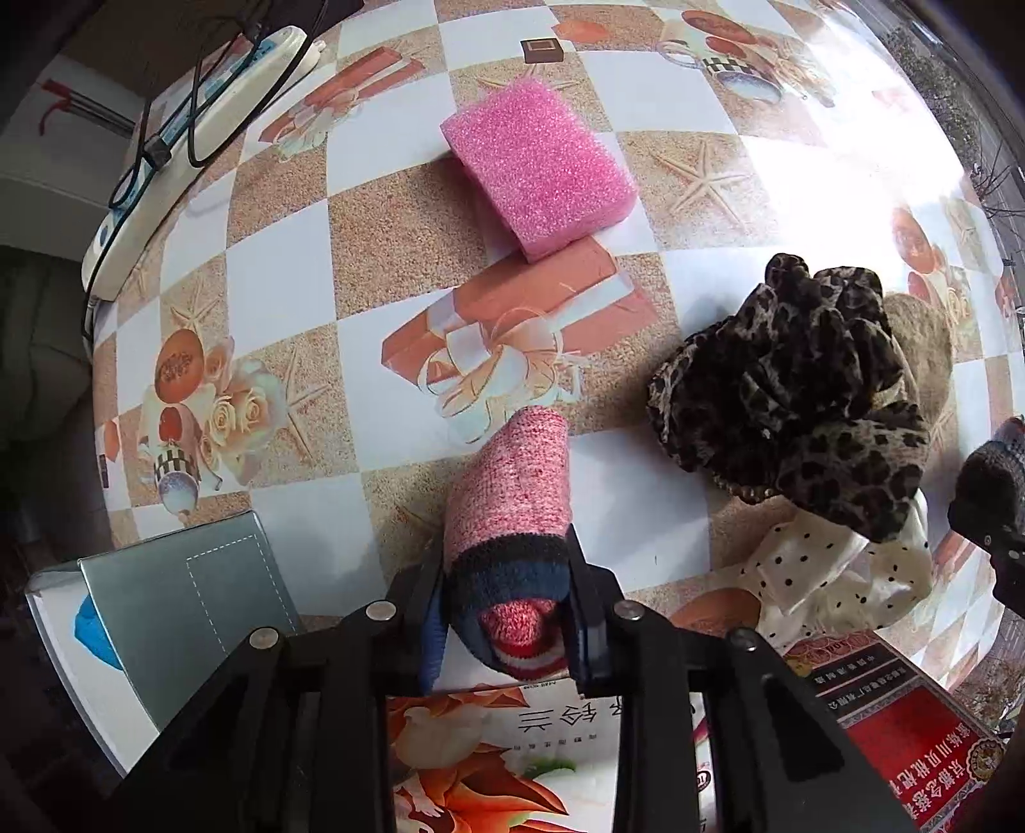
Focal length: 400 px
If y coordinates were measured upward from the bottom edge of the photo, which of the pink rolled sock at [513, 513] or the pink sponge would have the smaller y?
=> the pink rolled sock
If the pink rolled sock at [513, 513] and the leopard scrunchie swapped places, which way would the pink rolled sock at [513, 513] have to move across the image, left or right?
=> right
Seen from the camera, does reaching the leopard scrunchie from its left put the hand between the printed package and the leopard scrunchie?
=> yes
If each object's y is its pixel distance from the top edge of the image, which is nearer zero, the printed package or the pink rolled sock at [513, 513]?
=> the pink rolled sock
